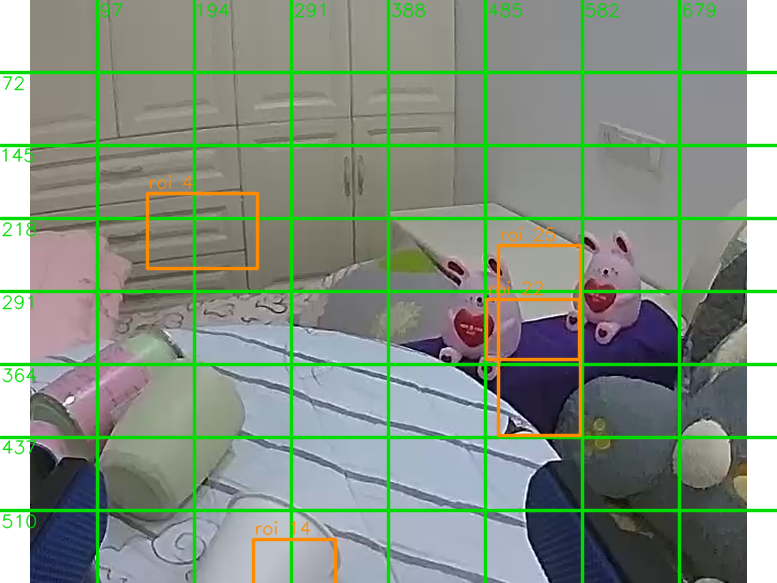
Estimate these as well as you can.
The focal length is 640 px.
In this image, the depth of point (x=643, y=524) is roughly 82 cm.
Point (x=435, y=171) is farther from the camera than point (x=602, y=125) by 82 cm.
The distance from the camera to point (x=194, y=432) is 41 cm.
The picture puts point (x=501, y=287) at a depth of 86 cm.
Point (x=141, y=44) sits 182 cm from the camera.
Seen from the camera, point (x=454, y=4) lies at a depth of 213 cm.
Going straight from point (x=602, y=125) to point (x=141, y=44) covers 141 cm.
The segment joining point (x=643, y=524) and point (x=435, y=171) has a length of 172 cm.
